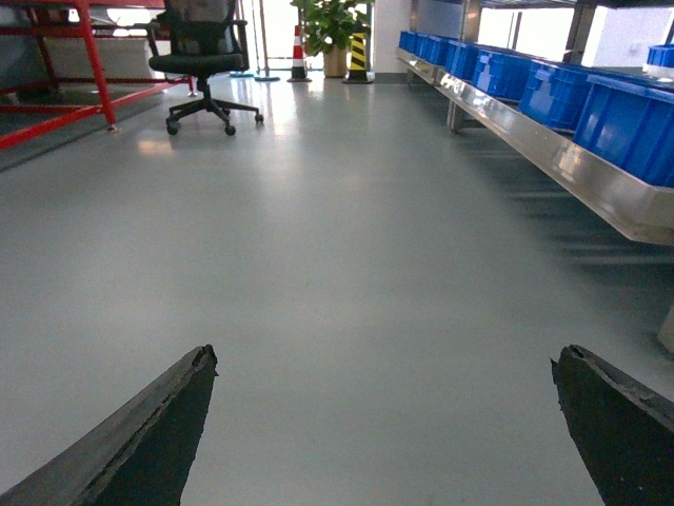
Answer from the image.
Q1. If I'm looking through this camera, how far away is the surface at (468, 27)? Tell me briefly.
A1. Approximately 230.4 cm.

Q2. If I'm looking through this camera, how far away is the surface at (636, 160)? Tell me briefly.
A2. Approximately 85.2 cm.

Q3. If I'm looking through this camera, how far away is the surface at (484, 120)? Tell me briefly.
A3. Approximately 163.1 cm.

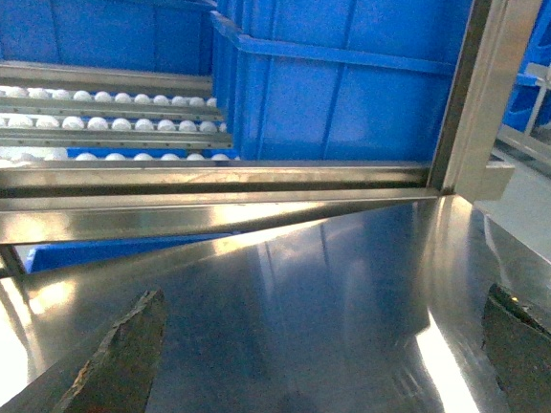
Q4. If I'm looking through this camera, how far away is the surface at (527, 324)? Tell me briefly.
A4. Approximately 8.0 cm.

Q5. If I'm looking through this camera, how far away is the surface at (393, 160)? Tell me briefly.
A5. Approximately 62.8 cm.

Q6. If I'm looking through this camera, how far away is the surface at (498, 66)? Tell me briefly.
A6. Approximately 47.8 cm.

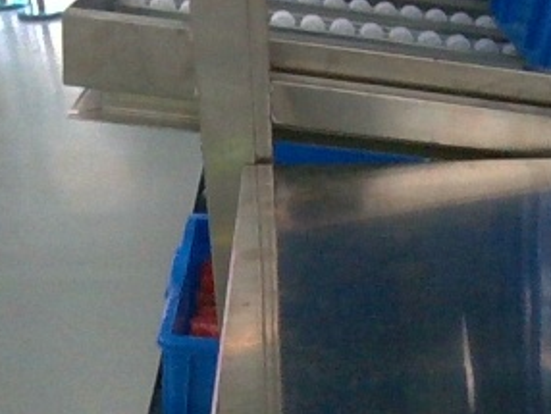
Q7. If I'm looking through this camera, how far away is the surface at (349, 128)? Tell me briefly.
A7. Approximately 73.8 cm.

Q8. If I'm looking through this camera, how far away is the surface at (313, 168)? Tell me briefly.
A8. Approximately 71.9 cm.

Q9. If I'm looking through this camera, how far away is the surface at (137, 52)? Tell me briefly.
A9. Approximately 73.5 cm.

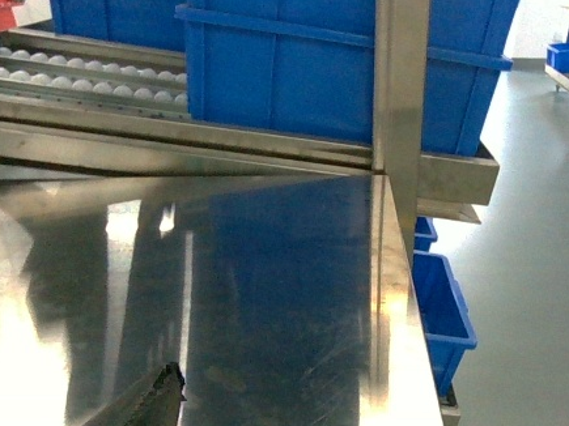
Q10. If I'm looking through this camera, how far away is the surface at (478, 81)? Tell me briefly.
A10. Approximately 76.0 cm.

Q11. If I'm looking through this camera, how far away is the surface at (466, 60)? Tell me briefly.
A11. Approximately 74.2 cm.

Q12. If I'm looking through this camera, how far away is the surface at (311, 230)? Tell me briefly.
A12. Approximately 60.8 cm.

